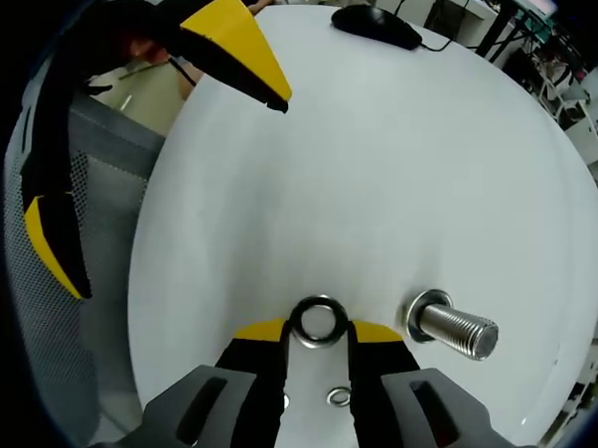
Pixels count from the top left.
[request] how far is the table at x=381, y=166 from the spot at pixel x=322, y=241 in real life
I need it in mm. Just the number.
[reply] 67
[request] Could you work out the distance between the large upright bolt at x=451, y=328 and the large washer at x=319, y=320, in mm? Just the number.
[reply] 77
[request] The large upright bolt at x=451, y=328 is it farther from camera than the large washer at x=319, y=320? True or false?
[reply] false
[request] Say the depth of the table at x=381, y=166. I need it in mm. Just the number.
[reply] 134
